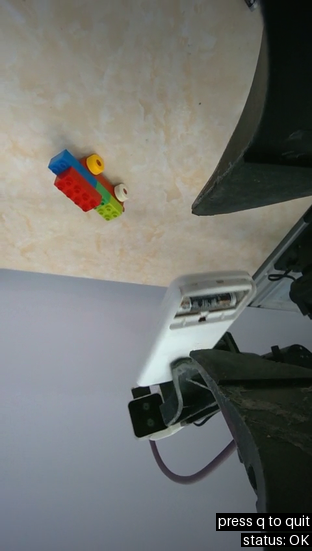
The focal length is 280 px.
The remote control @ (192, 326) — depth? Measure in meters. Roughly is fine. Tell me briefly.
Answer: Around 0.18 meters.
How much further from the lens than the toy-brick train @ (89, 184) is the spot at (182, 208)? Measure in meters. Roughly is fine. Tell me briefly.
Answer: Depth difference is 0.10 meters.
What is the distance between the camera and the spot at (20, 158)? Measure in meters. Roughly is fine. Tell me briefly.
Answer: 0.44 meters from the camera.
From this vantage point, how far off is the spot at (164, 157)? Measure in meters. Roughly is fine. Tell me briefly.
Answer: 0.42 meters or so.
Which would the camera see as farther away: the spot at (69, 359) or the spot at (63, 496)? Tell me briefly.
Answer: The spot at (69, 359) is further.
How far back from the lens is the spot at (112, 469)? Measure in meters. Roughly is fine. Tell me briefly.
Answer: Looks like 0.58 meters.
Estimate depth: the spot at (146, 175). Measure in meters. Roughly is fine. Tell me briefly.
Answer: 0.45 meters.
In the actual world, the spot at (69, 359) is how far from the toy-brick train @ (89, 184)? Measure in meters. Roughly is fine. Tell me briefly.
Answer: About 0.45 meters, straight-line.
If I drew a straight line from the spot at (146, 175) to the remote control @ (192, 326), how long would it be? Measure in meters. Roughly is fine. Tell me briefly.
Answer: ~0.34 meters
